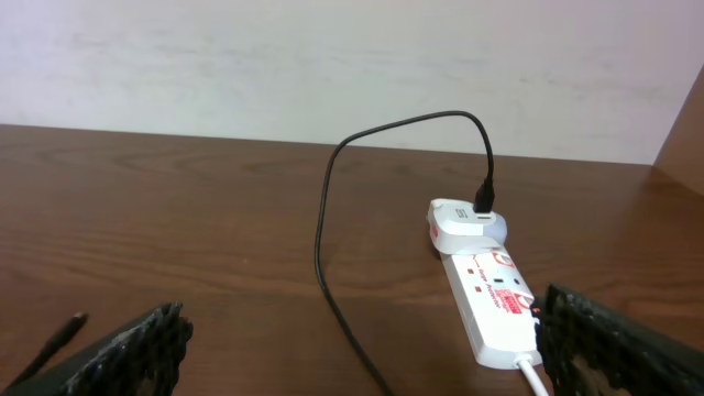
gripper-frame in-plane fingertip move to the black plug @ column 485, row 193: 128 mm right / 66 mm down
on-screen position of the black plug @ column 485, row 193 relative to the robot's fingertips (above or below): above
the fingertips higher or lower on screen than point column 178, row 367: higher
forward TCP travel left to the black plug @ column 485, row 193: 237 mm
